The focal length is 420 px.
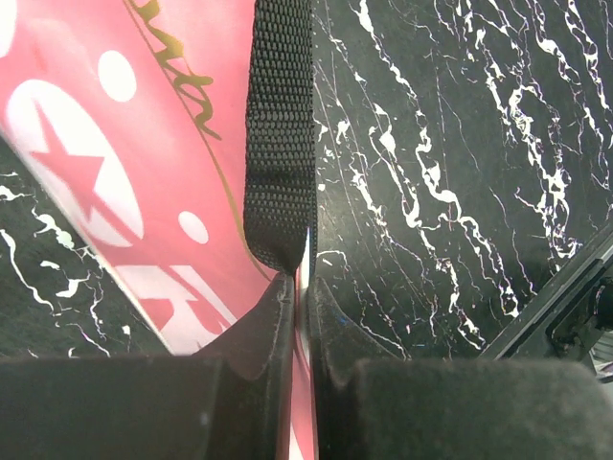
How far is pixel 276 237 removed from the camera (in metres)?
0.136

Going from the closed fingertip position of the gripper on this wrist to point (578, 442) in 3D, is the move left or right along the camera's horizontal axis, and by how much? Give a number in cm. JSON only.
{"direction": "right", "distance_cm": 2.2}

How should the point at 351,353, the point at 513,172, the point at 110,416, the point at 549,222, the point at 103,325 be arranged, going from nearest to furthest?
the point at 110,416
the point at 351,353
the point at 103,325
the point at 513,172
the point at 549,222

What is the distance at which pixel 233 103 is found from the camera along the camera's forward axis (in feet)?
1.030

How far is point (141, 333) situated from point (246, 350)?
0.254 meters

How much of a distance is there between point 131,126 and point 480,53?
0.344 meters

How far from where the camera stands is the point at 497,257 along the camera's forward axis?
17.70 inches

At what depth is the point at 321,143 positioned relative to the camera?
354 mm

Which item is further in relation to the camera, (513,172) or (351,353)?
(513,172)

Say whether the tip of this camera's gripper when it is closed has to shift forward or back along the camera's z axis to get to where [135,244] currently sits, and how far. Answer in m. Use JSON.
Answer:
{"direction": "forward", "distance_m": 0.148}

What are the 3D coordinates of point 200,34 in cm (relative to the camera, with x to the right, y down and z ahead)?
(-7.7, -14.2, 30.2)

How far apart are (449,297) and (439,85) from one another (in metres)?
0.211

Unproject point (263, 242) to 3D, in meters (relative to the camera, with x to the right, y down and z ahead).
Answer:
(-0.014, 0.004, 0.137)

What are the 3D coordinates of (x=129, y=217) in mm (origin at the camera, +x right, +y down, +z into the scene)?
(-126, -9, 295)

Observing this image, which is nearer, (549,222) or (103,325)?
(103,325)

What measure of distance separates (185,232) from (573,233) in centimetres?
45.7

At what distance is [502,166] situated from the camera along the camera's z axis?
1.455 feet

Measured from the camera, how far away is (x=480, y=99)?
1.395 feet

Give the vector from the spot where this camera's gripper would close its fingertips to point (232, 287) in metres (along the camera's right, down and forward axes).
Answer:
(-0.056, 0.026, 0.178)

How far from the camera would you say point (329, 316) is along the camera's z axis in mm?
102

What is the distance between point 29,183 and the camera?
0.269m

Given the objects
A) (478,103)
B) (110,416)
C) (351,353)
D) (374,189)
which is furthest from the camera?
(478,103)

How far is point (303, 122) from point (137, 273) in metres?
0.219

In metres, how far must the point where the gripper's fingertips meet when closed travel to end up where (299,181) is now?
0.038

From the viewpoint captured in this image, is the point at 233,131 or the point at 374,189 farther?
the point at 374,189

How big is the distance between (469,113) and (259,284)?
274 millimetres

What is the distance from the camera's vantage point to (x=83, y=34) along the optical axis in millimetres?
275
